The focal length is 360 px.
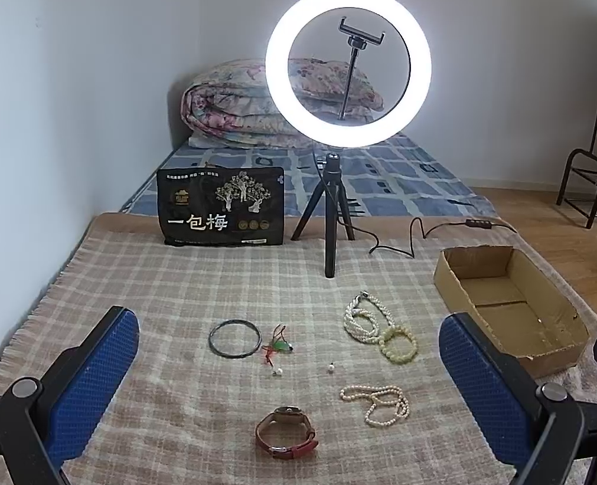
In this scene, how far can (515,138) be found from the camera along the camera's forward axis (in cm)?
182.4

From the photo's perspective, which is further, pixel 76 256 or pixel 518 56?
pixel 518 56

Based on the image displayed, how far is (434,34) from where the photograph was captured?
153.4cm

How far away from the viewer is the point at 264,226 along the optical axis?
67.1 centimetres

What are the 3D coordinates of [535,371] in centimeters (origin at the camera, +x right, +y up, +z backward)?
(30.4, -17.3, -37.5)

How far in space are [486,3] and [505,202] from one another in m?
1.100

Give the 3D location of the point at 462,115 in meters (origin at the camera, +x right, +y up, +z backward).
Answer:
(0.904, 0.676, -1.762)

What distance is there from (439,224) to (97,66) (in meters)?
0.843

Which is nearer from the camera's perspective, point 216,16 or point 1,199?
point 1,199

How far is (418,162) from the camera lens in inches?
50.57

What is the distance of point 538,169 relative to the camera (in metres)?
1.915

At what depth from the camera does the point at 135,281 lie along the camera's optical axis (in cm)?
55.7

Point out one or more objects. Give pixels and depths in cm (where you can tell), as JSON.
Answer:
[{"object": "tripod", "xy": [346, 73]}, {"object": "black snack bag", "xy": [222, 207], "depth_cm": 65.0}, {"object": "pearl strand", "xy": [377, 402]}, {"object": "white pearl necklace", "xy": [364, 316]}, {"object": "small pearl earring", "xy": [332, 368], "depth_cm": 43.0}, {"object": "yellow bead bracelet", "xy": [400, 343]}]

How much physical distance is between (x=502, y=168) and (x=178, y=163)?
71.44 inches

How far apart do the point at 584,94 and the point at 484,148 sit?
88.5 cm

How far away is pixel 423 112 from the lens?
5.753 feet

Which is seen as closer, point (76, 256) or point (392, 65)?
point (76, 256)

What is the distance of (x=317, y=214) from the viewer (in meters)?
0.850
